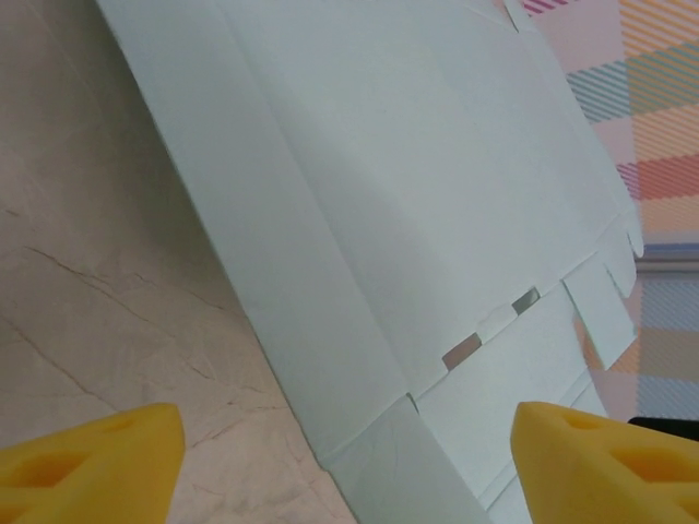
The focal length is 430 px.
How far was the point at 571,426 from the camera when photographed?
0.077 metres

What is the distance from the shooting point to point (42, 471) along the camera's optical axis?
2.82 inches

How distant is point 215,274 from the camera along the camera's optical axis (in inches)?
5.98

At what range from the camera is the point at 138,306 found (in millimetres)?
130

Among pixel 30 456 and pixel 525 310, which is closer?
pixel 30 456

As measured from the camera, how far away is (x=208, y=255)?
0.490 feet

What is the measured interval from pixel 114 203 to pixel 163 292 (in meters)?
0.031

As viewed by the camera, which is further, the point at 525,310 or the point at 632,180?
the point at 632,180

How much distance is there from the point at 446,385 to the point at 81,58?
140 millimetres

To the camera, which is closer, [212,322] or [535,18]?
[212,322]

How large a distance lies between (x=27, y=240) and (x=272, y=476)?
12.4cm

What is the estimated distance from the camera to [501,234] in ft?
0.573

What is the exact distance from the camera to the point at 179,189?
0.141m

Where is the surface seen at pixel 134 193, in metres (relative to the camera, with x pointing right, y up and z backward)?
(-0.063, 0.021, -0.129)

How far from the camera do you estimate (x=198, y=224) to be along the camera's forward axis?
0.146m

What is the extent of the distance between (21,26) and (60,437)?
0.100 m

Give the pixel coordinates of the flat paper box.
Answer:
[415,197]

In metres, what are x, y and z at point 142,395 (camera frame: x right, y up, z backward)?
(-0.062, -0.041, -0.131)
